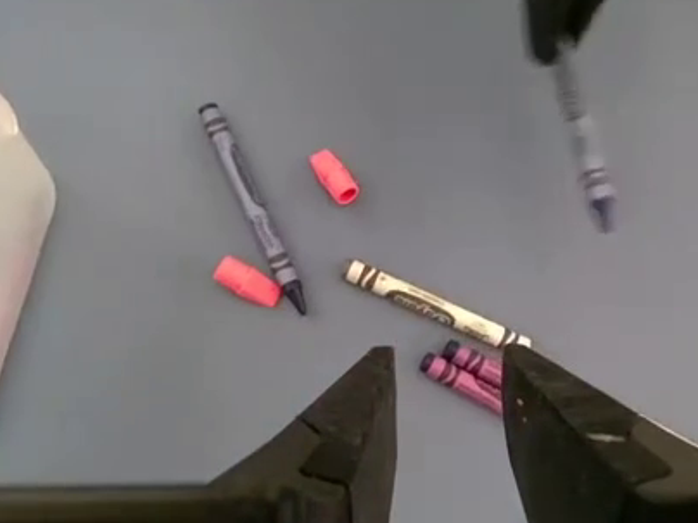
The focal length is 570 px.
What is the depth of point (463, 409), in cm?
21.8
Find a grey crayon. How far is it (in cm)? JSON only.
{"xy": [242, 183], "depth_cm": 22.0}
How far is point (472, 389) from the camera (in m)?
0.21
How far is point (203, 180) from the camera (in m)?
0.22
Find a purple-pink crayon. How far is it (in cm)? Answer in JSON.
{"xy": [437, 366], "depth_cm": 21.3}
